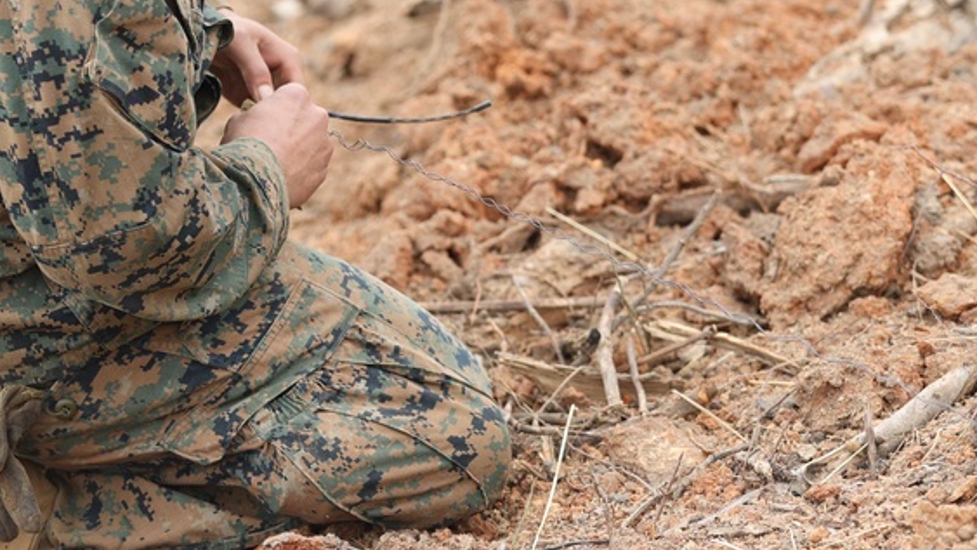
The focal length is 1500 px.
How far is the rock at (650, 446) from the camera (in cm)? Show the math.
Edge pixels: (605, 448), (710, 448)
True span ≈ 19.6 cm
Apparent span = 710 − 605 = 105 px
Depth = focal length × true span / apparent span = 1500 × 19.6 / 105 = 280.0 cm
